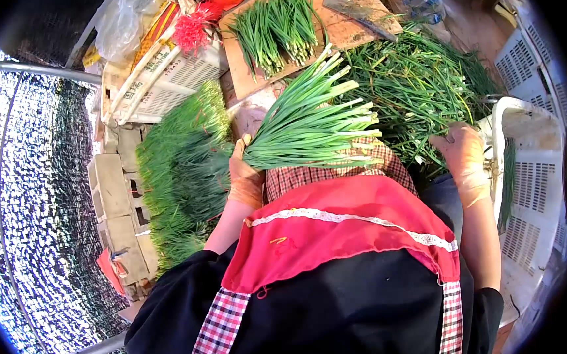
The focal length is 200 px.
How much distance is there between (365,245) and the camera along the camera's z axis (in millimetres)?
134

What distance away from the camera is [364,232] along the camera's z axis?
0.148 metres

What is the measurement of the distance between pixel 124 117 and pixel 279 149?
878 mm

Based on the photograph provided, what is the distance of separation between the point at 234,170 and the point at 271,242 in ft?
0.804

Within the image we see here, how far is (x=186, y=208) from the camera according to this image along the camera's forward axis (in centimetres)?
98.8

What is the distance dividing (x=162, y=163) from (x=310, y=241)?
43.36 inches

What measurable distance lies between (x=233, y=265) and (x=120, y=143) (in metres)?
1.353

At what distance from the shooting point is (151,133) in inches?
39.26

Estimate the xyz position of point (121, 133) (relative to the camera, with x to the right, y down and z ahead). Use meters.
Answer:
(-1.055, -0.284, 0.993)

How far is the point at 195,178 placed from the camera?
0.907 metres

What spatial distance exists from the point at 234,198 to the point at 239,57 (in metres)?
0.472

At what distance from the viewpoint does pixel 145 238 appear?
100.9 centimetres

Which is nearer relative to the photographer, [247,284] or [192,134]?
[247,284]

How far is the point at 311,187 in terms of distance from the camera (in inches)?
9.39

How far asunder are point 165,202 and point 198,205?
0.890 feet

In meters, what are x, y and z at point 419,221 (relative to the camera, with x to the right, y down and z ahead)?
(0.139, 0.045, 0.170)

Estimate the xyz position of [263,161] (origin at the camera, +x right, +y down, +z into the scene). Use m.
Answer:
(-0.036, -0.028, 0.360)

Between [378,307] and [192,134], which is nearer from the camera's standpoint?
[378,307]

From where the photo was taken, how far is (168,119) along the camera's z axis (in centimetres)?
94.4

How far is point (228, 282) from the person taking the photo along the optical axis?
145 millimetres
